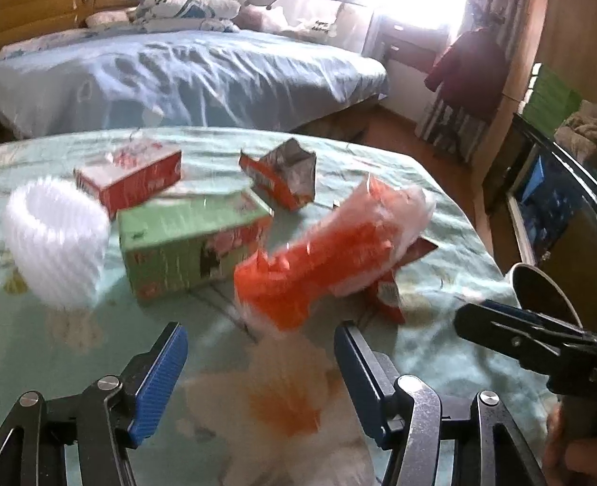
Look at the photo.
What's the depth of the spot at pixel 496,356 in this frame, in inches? About 7.3 inches
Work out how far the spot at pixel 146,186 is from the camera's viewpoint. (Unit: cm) About 21.2 centimeters
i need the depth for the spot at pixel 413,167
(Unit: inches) About 15.0 inches
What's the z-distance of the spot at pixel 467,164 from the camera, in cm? About 215.8 centimeters
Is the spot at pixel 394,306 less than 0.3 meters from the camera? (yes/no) Yes
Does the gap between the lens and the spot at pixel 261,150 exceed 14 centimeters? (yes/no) Yes
